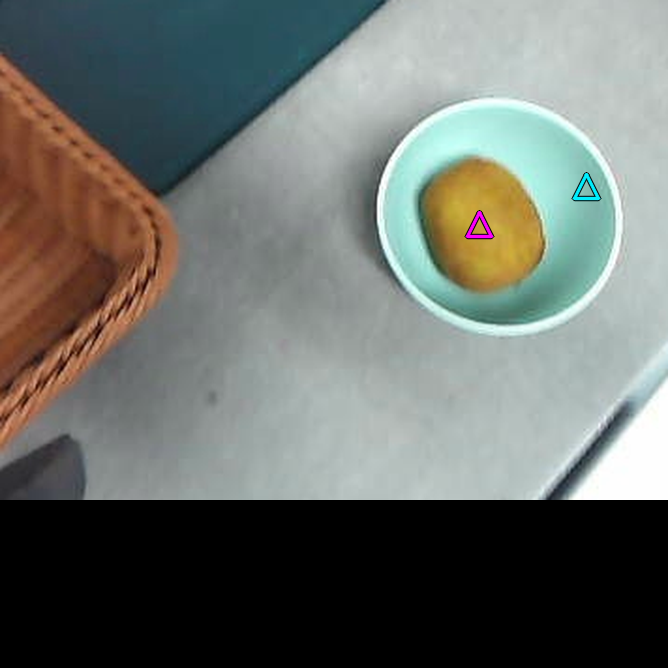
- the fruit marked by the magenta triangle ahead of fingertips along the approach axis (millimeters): 295
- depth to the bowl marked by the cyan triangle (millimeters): 435
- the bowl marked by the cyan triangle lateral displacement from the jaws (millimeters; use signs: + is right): 93
